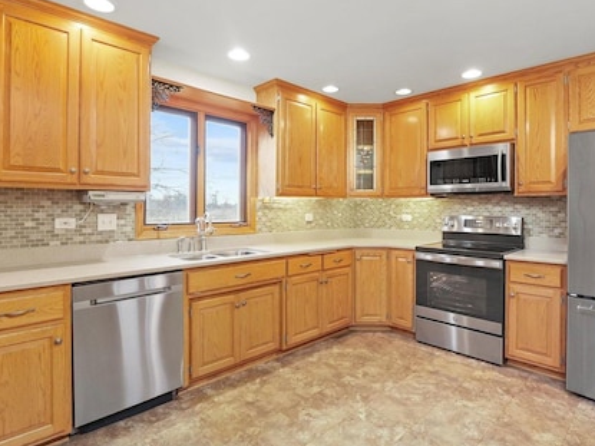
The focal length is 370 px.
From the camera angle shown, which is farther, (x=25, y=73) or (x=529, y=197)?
(x=529, y=197)

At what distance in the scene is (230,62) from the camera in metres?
2.87

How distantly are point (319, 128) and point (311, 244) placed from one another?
1186 millimetres

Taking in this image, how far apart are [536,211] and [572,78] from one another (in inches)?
44.7

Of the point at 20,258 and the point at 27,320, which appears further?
the point at 20,258

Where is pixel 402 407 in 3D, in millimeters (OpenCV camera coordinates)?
(670, 1167, 2345)

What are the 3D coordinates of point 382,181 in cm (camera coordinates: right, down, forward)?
(93, -46, 397)

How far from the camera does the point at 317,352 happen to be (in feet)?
10.7

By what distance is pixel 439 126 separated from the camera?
11.5ft

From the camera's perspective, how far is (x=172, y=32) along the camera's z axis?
240 centimetres

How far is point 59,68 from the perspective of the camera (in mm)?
2166

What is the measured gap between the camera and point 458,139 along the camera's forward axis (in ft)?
11.1

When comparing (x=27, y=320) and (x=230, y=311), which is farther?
(x=230, y=311)

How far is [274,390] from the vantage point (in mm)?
2588

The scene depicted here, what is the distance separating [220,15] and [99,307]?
71.3 inches

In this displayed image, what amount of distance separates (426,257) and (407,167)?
3.25 feet

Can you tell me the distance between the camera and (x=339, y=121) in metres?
3.95

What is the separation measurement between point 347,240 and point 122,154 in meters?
2.53

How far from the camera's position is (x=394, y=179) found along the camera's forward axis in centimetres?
386

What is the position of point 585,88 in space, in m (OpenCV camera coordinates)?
(2.16, -1.01, 2.62)

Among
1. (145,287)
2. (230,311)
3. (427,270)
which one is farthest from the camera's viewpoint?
(427,270)

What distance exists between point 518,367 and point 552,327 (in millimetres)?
454

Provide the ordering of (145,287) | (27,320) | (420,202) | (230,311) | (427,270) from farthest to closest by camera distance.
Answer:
(420,202) → (427,270) → (230,311) → (145,287) → (27,320)
